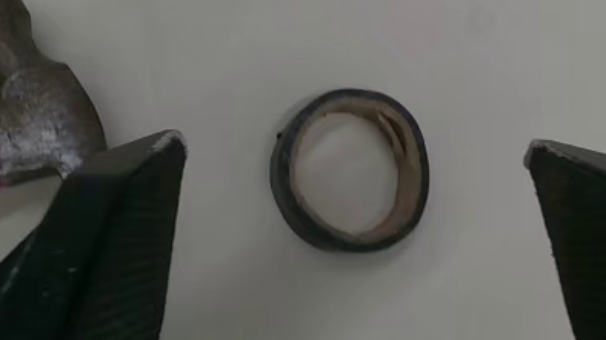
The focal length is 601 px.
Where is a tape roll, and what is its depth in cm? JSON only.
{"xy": [405, 170], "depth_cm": 16.2}
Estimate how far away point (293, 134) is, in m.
0.150
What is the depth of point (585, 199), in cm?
8.3
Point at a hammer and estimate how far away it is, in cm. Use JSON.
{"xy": [6, 117], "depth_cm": 13.0}
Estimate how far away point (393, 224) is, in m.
0.155
